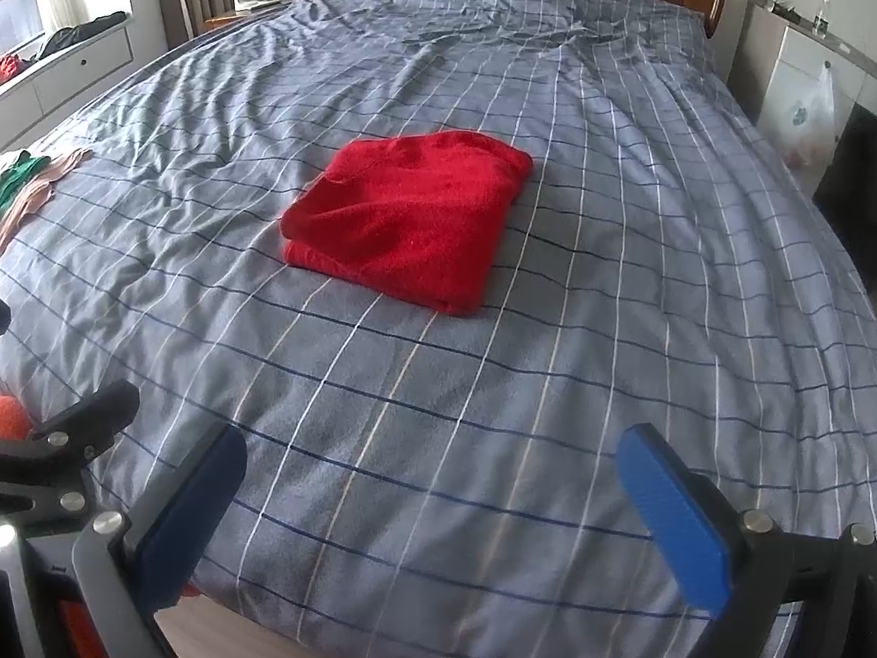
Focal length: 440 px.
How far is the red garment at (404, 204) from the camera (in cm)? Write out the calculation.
Physical span ≈ 17.3 cm
Edges: (318, 177), (500, 235)
Span in pixels = √((500 − 318)² + (235 − 177)²) = 191 px
Depth = focal length × physical span / span in pixels = 440 × 17.3 / 191 = 39.9 cm
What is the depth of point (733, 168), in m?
0.522
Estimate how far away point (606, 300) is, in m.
0.368
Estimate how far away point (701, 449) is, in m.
0.265
